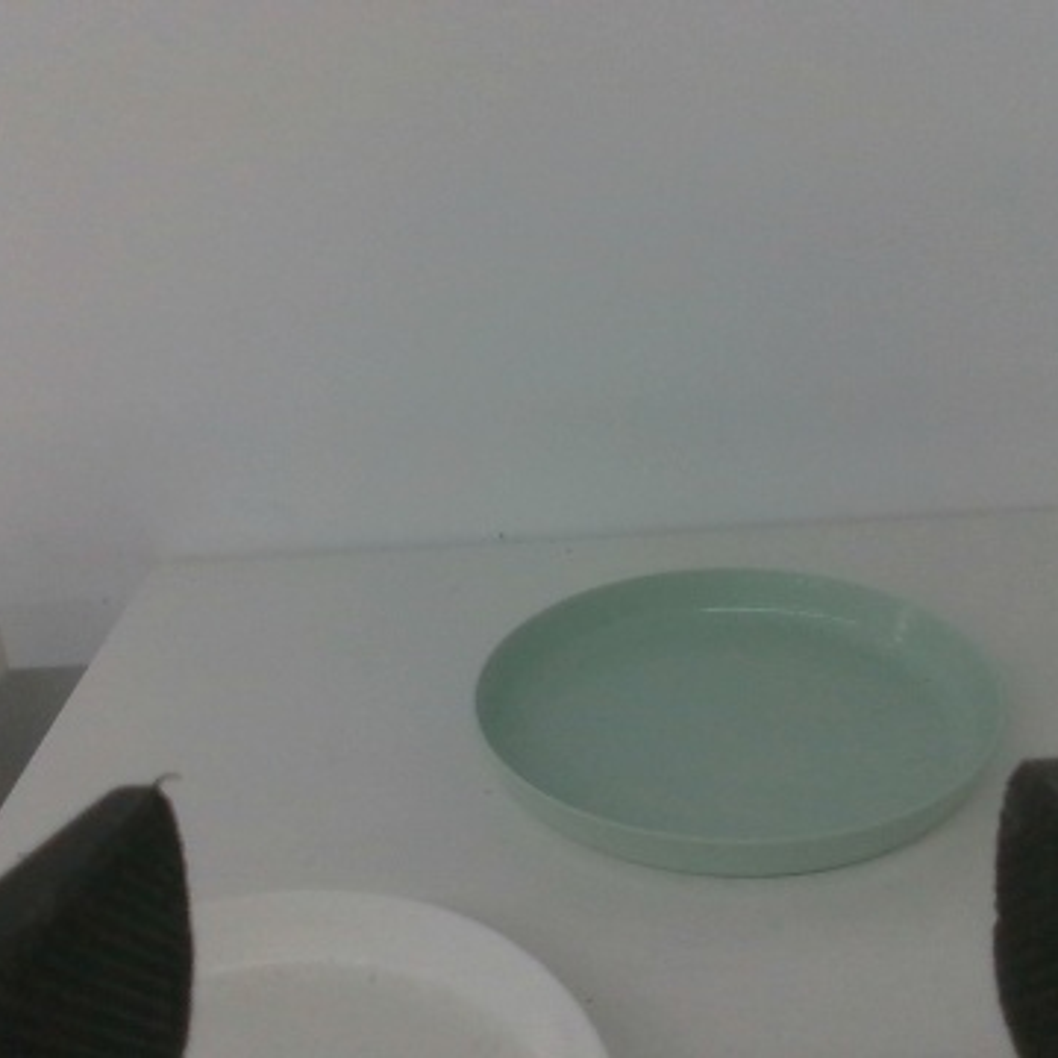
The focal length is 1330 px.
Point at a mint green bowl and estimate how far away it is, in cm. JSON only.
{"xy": [742, 721], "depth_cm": 48.7}
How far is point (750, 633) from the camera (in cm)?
54.5
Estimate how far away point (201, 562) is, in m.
0.654
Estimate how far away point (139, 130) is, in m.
0.582
